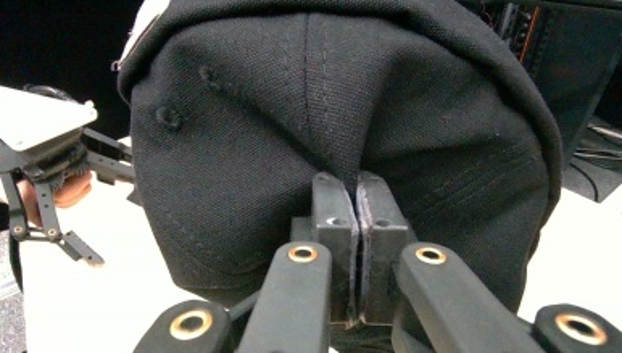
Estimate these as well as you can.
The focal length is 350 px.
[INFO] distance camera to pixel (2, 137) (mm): 250
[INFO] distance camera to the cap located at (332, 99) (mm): 90
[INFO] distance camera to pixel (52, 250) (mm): 427
